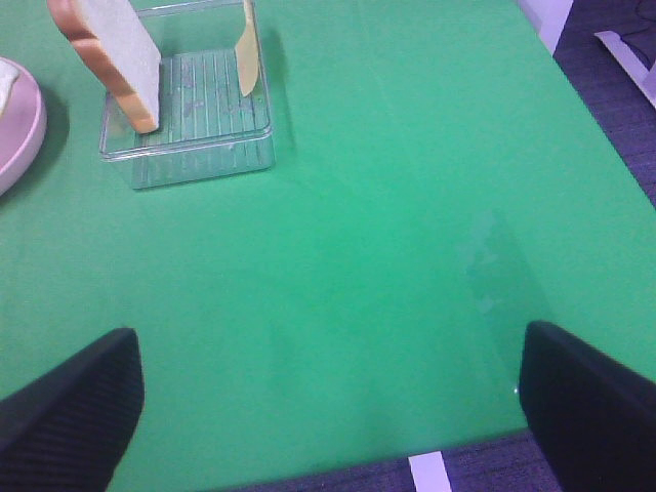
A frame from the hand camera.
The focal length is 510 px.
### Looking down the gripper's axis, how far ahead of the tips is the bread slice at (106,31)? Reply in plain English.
The forward offset of the bread slice at (106,31) from the gripper's fingertips along the gripper's pointing direction is 0.325 meters.

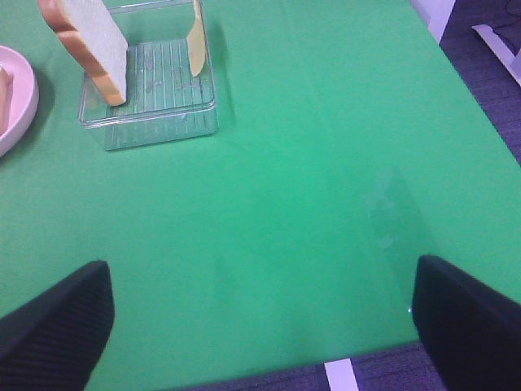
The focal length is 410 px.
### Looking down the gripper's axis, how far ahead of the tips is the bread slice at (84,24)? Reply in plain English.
The forward offset of the bread slice at (84,24) from the gripper's fingertips along the gripper's pointing direction is 0.325 meters.

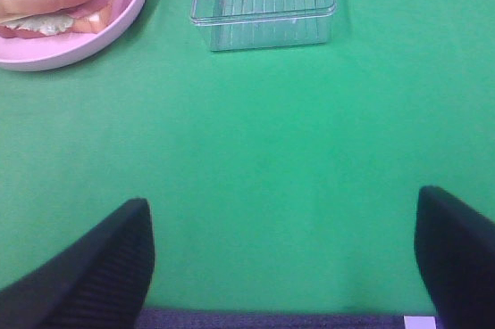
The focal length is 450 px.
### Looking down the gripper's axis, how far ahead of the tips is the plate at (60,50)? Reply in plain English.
The forward offset of the plate at (60,50) from the gripper's fingertips along the gripper's pointing direction is 0.344 meters.

